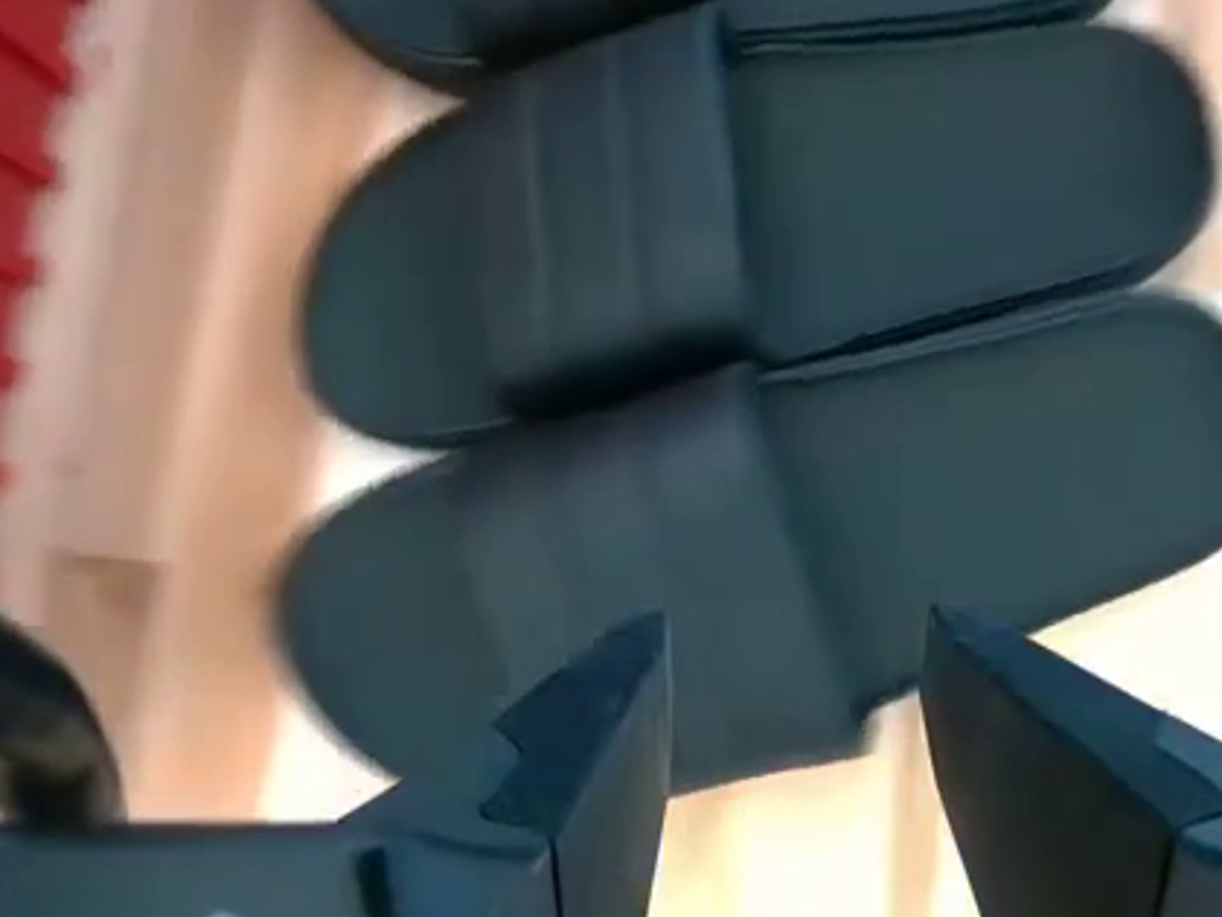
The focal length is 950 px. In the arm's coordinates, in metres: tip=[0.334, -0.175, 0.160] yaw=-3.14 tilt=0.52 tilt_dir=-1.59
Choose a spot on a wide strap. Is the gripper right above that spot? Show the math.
Wide strap: pixel (624, 519)
Where the gripper would land: (759, 646)
Offset right in the image: about -0.030 m
Offset up in the image: about 0.028 m
Image right, in the arm's axes = (cos(yaw), sin(yaw)) = (cos(-3.14), sin(-3.14)) = (-1.000, -0.002)
Image up, in the arm's axes = (-sin(yaw), cos(yaw)) = (0.002, -1.000)
Move = offset right * image right + offset up * image up = -0.030 * (-1.000, -0.002) + 0.028 * (0.002, -1.000) = (0.030, -0.028) m
Goal = tip + move = (0.334, -0.175) + (0.030, -0.028) = (0.364, -0.203) m
Length of the move = sqrt(0.030^2 + (-0.028)^2) = 0.041 m
Lined up (within 0.02 m)? 0.041 >= 0.02, so no
